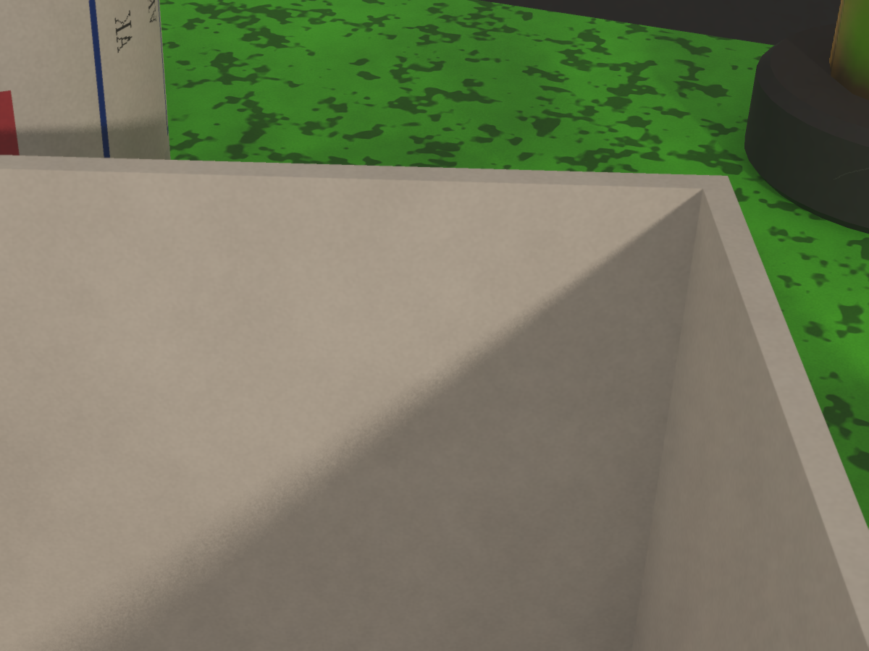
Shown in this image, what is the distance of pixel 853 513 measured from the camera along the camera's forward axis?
15.7 cm

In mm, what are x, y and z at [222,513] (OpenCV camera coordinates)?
(-38, 33, 256)

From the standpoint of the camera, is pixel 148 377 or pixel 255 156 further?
pixel 255 156

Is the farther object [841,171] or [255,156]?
[255,156]

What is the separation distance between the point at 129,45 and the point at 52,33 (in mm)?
19

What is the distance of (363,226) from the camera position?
224 mm

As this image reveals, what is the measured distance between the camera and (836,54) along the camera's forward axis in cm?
47.7

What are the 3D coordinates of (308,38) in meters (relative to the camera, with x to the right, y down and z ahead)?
(-0.051, -0.117, 0.586)

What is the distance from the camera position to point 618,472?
0.252 meters

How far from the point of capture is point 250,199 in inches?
8.73

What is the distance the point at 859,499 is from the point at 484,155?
202 mm

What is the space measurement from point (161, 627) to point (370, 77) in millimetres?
324

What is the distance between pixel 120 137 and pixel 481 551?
4.11 inches

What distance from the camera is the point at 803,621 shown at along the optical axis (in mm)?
162

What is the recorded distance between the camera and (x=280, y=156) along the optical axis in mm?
495

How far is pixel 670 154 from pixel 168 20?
22.4 cm

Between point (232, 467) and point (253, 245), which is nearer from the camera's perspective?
point (253, 245)

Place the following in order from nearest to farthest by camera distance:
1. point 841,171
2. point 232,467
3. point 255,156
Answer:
1. point 232,467
2. point 841,171
3. point 255,156

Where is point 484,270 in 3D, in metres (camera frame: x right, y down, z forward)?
(0.008, -0.009, 0.229)

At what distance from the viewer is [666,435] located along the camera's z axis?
9.68 inches

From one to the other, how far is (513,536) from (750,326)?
8.4cm

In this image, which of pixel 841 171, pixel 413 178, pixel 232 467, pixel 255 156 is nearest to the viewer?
pixel 413 178

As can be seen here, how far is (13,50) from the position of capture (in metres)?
0.252
